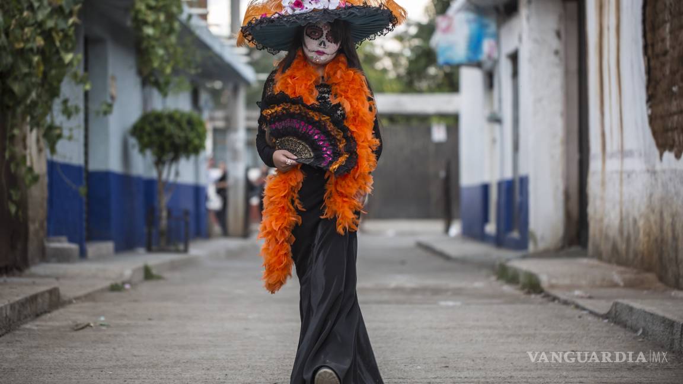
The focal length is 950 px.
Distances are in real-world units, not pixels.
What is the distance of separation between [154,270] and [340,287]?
8.08 m

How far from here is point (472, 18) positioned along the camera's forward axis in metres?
17.6

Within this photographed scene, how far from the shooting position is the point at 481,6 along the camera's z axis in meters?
17.1

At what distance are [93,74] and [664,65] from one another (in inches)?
367

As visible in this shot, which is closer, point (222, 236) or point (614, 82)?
point (614, 82)

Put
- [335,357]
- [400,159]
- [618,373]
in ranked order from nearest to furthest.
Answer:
[335,357], [618,373], [400,159]

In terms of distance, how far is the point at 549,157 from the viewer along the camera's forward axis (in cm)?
1346

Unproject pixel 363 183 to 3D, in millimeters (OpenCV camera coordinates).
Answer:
(114, -44, 4852)

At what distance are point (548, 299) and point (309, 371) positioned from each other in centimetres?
504

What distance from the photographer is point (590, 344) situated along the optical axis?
20.8 ft

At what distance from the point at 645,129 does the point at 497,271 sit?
10.8ft

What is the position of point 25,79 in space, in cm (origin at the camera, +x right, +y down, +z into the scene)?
(-306, -109, 914)

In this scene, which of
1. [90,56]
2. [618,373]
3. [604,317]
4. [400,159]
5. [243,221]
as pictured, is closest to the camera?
[618,373]

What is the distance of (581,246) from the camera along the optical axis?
13.2 m

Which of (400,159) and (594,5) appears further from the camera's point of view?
(400,159)

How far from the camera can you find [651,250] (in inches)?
348

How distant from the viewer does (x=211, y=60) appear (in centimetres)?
2002

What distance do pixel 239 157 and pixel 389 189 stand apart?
26.3 ft

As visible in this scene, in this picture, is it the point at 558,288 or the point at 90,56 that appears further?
the point at 90,56

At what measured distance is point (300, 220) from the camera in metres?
4.82

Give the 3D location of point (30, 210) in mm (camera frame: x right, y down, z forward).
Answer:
(-3518, 211, 10703)

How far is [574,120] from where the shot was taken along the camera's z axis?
1366 centimetres

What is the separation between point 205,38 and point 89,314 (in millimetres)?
10011
